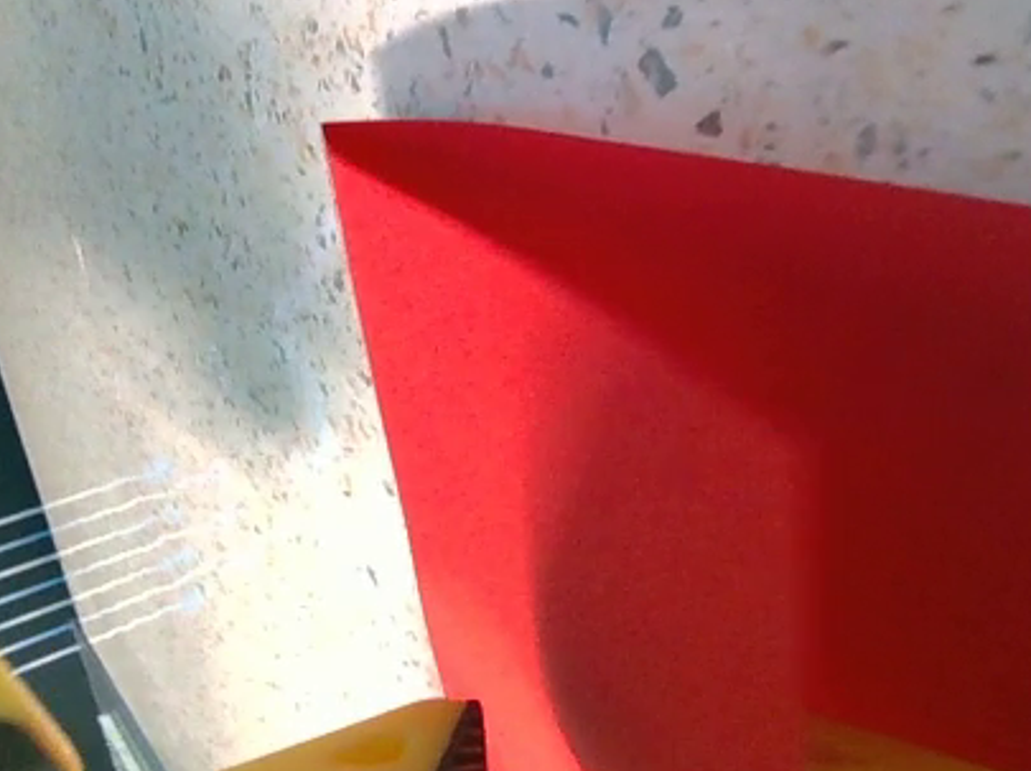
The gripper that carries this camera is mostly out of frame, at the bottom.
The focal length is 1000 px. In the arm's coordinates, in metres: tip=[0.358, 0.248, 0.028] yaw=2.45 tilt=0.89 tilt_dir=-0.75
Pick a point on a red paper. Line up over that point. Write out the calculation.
Red paper: at (899, 558)
Where the gripper would land: (743, 658)
Gap right in the picture: about 0.020 m
Gap up in the picture: about 0.026 m
Picture right, in the arm's axes = (cos(yaw), sin(yaw)) = (cos(2.45), sin(2.45)) = (-0.770, 0.638)
Picture up, in the arm's axes = (-sin(yaw), cos(yaw)) = (-0.638, -0.770)
Move = gap right * picture right + gap up * picture up = 0.020 * (-0.770, 0.638) + 0.026 * (-0.638, -0.770) = (-0.032, -0.007) m
Target = tip + move = (0.358, 0.248) + (-0.032, -0.007) = (0.326, 0.241) m
Length of the move = sqrt((-0.032)^2 + (-0.007)^2) = 0.033 m
Lined up to begin with (within 0.02 m)? 0.033 >= 0.02, so no
